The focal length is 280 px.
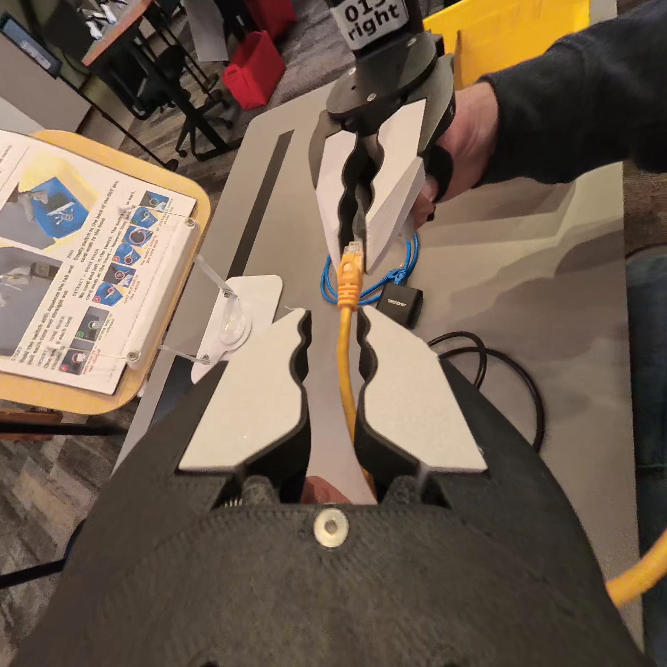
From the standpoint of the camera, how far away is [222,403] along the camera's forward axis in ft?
0.254

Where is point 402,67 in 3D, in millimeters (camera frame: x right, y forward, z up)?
(41, 167, 159)

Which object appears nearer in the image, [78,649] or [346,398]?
[78,649]

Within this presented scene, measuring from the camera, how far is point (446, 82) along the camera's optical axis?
151 millimetres

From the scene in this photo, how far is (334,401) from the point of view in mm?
389

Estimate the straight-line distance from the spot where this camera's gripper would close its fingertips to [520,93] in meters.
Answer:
0.211

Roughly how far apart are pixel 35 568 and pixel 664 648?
6.727 feet

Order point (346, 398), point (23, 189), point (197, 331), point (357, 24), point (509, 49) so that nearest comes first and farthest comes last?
point (346, 398) → point (357, 24) → point (23, 189) → point (509, 49) → point (197, 331)

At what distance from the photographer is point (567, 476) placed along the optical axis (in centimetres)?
25.7

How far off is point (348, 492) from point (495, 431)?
1.048 feet

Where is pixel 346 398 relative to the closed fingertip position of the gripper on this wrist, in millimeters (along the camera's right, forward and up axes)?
(6, -21, -39)

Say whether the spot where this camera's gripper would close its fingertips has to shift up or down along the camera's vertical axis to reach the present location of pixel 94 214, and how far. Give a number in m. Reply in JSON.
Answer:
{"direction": "up", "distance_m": 0.145}

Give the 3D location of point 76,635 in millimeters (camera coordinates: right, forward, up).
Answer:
(-35, 39, -42)

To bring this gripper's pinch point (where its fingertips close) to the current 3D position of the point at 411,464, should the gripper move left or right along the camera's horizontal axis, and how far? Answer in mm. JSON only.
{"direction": "right", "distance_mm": 17}

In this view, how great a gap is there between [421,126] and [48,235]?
44.4cm

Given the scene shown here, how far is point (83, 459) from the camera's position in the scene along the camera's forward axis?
1.823 m

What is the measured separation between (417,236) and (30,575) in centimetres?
205.0

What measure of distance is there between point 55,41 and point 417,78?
3199 millimetres

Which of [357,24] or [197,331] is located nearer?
[357,24]

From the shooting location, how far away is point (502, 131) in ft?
0.677

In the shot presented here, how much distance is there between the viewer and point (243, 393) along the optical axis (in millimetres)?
81

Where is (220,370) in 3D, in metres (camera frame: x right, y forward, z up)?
(-0.036, 0.089, -0.012)

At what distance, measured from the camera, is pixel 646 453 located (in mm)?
261

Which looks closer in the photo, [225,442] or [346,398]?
[225,442]

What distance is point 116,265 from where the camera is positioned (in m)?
0.361

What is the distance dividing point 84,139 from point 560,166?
0.556 metres

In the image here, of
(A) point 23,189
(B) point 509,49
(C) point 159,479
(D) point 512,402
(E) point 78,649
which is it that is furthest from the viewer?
(B) point 509,49
